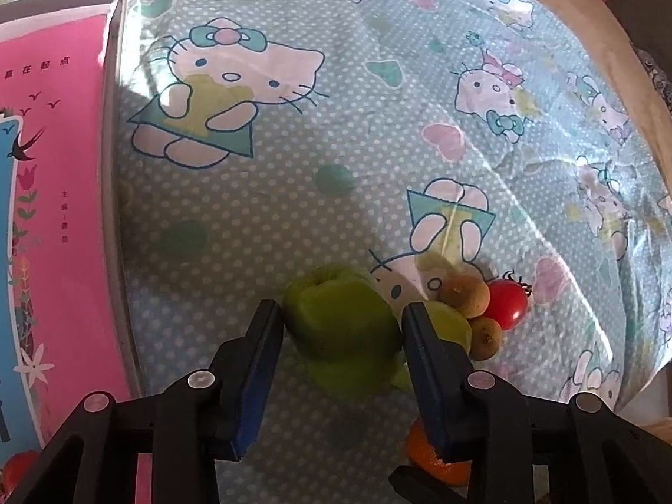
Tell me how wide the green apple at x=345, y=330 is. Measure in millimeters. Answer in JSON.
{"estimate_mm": 37}
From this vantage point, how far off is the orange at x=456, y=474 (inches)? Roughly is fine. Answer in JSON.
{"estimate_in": 4}
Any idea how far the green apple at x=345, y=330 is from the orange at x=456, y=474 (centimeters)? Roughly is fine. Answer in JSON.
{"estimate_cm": 7}
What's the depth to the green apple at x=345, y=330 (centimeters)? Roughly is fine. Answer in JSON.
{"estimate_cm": 12}
